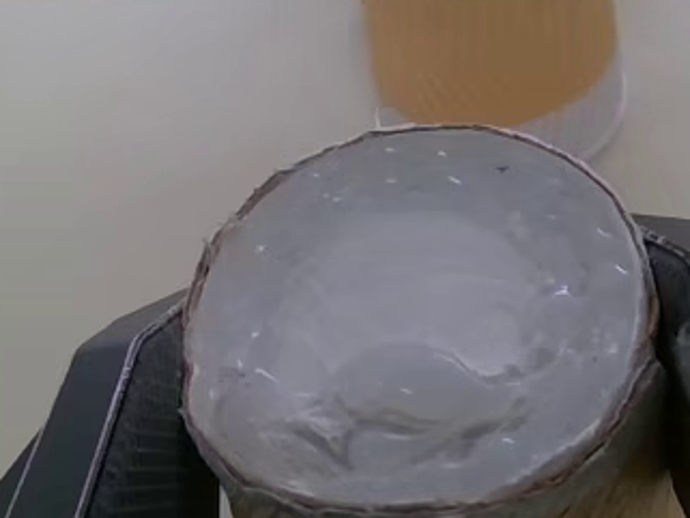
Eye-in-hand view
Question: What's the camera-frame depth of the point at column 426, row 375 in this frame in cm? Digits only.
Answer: 7.8

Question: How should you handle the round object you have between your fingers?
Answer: Hold it gently by its sides and keep it level, without pressing on its shiny top.

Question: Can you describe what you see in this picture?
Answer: My dark gripper fingers are around a round object with a shiny, translucent grey-white top and a thin brownish rim, and an orange-tan item with a clear edge lies on the pale surface beyond it.

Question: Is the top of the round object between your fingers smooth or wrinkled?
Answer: It is wrinkled, with glossy creases most visible towards the near side.

